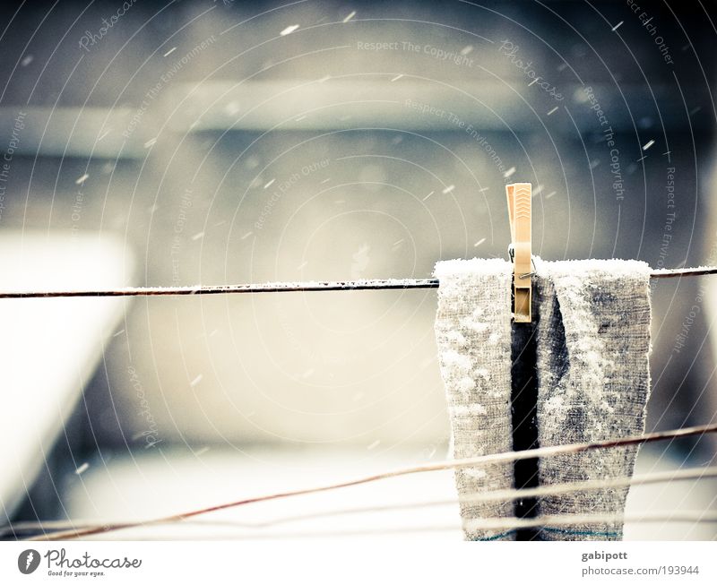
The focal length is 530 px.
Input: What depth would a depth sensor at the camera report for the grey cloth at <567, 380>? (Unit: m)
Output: Looks like 0.290 m.
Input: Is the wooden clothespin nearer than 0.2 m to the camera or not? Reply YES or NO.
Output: NO
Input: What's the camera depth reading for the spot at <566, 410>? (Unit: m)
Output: Looks like 0.290 m.
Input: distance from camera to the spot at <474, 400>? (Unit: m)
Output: The depth is 0.292 m.
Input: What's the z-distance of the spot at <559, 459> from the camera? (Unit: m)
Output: Its depth is about 0.291 m.
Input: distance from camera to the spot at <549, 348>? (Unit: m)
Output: The depth is 0.294 m.
